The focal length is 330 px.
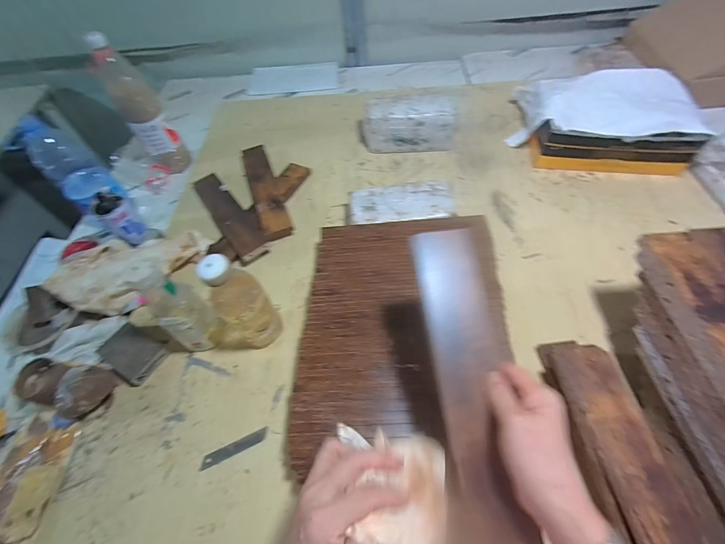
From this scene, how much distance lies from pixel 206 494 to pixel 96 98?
139.7 cm

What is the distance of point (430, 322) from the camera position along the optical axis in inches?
13.86

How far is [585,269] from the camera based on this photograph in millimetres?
616

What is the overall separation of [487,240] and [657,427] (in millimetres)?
341

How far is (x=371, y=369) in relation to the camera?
476 millimetres

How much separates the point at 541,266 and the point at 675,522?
1.273ft

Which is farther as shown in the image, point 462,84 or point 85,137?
point 85,137

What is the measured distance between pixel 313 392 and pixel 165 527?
254 mm

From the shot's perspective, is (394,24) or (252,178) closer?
(252,178)

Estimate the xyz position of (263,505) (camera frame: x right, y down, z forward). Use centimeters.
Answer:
(-13.4, 31.5, 44.8)

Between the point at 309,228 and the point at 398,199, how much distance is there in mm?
200

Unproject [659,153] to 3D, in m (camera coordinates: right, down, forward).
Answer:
(0.623, -0.248, 0.699)

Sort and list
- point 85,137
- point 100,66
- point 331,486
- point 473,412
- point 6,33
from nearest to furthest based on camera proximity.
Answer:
point 331,486, point 473,412, point 100,66, point 6,33, point 85,137

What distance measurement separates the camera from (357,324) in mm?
518

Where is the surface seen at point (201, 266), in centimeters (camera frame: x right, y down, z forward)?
(-19.9, -0.7, 41.2)

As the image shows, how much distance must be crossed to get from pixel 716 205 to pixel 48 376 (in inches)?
49.55

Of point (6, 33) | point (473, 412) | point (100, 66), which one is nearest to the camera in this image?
point (473, 412)

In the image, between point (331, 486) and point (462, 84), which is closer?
point (331, 486)

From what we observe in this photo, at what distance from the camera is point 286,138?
917 mm

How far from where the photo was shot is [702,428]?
15.03 inches

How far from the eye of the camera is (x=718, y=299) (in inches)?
15.30

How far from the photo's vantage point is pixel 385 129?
0.776 m

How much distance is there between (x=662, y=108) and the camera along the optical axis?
660mm
